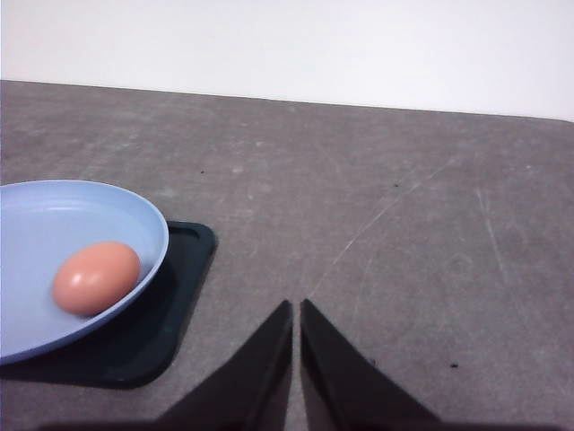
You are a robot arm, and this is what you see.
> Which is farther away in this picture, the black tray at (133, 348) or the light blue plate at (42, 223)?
The light blue plate.
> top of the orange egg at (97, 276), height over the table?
About 1.8 inches.
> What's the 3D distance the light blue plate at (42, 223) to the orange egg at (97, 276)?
About 5.1 inches.
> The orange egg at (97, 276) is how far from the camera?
About 10.2 inches.
